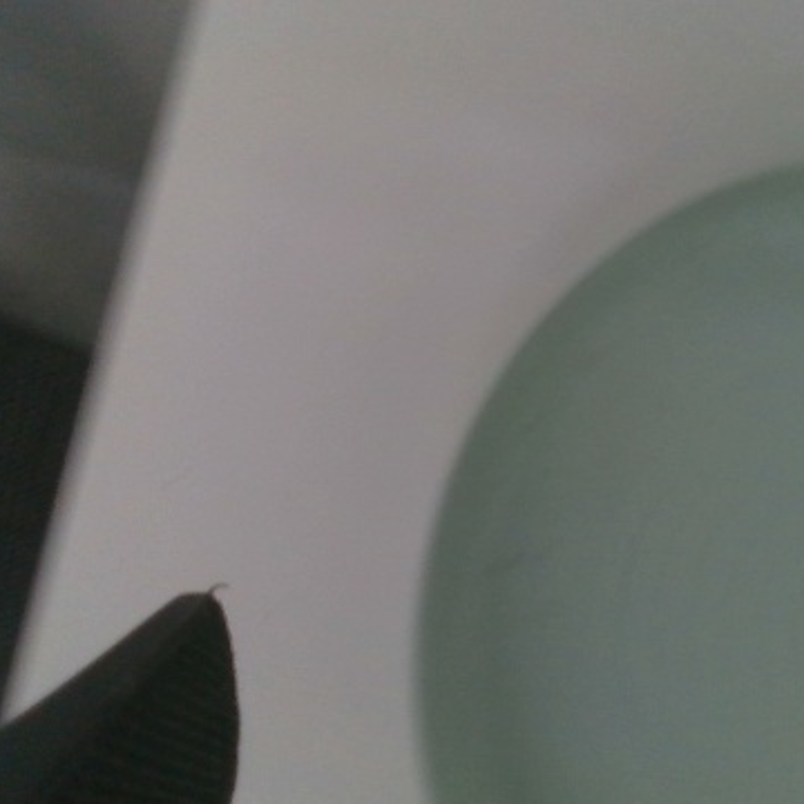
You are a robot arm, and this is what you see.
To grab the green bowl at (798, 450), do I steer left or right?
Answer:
right
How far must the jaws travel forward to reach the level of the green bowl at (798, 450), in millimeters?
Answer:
101 mm
